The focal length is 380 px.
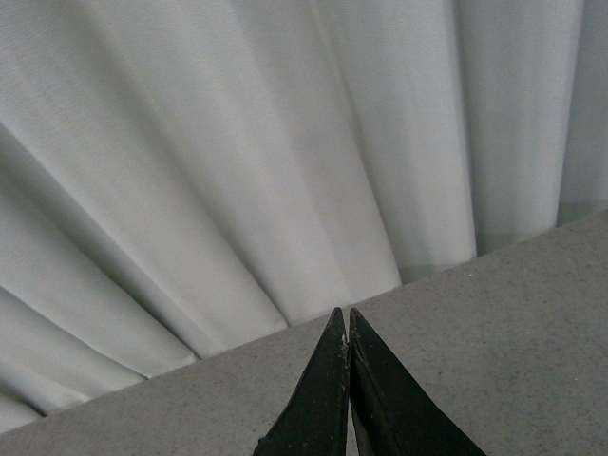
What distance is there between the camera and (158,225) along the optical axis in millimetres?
364

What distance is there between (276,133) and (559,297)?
364 millimetres

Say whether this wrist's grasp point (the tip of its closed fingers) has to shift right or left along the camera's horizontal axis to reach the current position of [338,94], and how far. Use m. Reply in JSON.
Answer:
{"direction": "right", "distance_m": 0.023}

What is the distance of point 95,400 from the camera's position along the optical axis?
55.6cm

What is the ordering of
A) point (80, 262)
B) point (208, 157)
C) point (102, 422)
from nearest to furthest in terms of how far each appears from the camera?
point (208, 157)
point (80, 262)
point (102, 422)

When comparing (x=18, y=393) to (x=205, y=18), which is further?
(x=18, y=393)

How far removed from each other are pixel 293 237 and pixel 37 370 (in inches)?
15.17

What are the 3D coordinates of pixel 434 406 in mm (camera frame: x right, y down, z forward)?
(23, 30, 66)

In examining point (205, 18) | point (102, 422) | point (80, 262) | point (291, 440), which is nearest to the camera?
point (291, 440)

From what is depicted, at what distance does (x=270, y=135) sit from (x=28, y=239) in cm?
25.1

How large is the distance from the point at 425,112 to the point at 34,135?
333mm

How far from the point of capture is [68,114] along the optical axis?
284 millimetres

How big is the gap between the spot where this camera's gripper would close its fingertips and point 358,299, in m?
0.42

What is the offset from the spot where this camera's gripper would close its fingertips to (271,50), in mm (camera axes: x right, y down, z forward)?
(-33, -162, 188)

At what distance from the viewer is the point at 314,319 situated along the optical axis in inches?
20.47

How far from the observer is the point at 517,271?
0.47 m

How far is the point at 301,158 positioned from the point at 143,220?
160 millimetres

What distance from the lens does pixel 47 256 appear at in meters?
0.37

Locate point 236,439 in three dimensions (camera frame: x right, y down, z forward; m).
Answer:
(-0.080, 0.243, 0.441)

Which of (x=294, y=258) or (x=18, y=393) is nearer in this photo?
(x=294, y=258)

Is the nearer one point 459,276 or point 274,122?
point 274,122

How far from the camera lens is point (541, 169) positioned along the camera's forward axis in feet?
1.46

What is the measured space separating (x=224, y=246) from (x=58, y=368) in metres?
0.29

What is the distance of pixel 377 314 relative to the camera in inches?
19.29

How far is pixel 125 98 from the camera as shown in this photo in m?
0.31

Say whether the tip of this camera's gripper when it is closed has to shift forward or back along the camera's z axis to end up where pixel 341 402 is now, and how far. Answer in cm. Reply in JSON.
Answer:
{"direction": "back", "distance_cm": 3.4}

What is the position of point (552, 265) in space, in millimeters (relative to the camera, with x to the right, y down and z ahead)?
(301, 40, 455)
